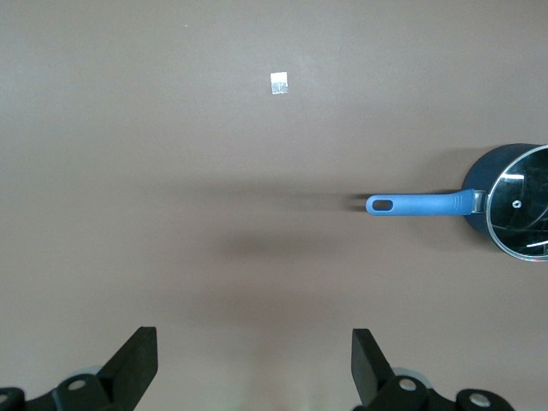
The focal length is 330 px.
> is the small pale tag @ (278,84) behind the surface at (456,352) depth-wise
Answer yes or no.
No.
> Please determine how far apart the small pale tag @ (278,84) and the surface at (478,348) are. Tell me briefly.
The distance separating the small pale tag @ (278,84) and the surface at (478,348) is roughly 60 cm.
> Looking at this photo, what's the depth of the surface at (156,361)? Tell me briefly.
The camera sees the surface at (156,361) at a depth of 16 cm.
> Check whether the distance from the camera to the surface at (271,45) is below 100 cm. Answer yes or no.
Yes.
